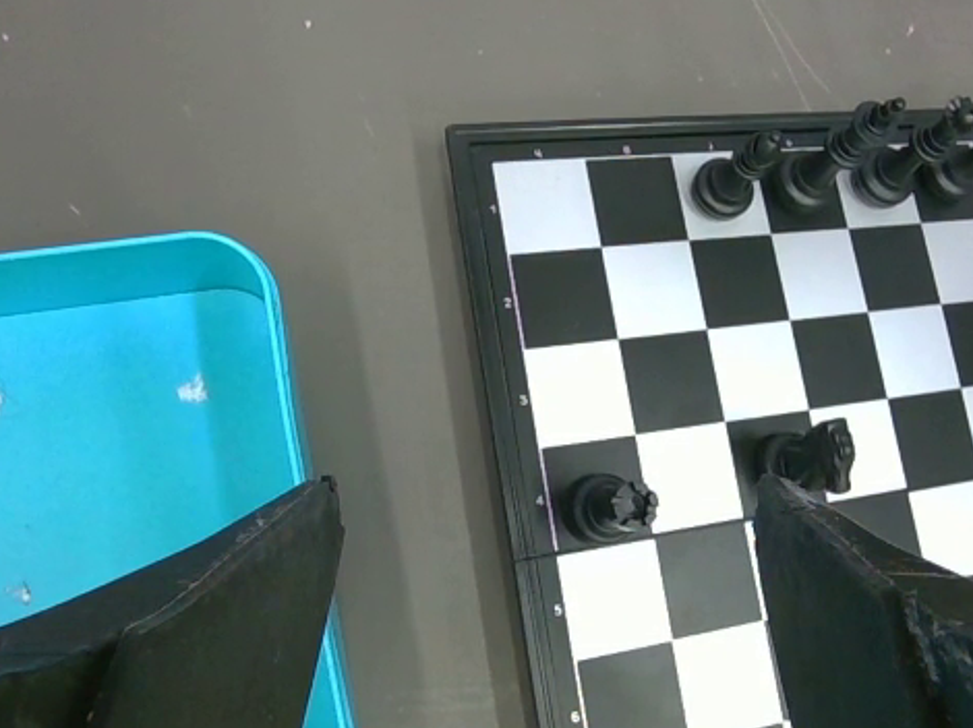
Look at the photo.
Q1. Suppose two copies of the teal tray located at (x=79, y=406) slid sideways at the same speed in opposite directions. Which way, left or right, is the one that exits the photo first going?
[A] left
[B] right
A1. [A]

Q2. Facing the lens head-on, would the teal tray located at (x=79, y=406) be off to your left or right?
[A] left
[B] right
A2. [B]

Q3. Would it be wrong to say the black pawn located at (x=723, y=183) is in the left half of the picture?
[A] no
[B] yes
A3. [B]

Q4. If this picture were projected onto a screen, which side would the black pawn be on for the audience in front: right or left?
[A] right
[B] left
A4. [A]

